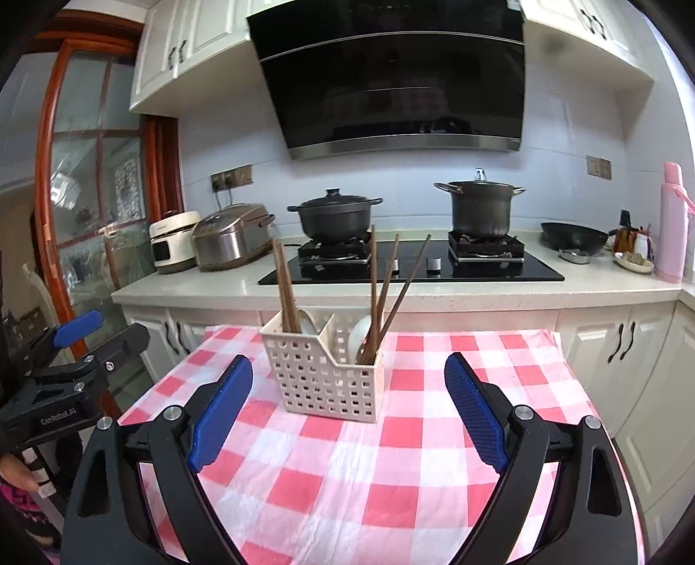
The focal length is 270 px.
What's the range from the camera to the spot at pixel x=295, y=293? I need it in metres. The spot at pixel x=295, y=293 sits about 0.604 m away.
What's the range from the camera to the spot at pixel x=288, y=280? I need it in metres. The spot at pixel x=288, y=280 sits about 0.385 m away.
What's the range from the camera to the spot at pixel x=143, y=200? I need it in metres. The spot at pixel x=143, y=200 sits about 1.097 m away.
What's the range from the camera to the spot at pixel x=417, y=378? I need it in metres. The spot at pixel x=417, y=378 sits about 0.424 m away.
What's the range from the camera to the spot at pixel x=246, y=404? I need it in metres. The spot at pixel x=246, y=404 sits about 0.394 m away.
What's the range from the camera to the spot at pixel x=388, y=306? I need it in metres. The spot at pixel x=388, y=306 sits about 0.545 m away.
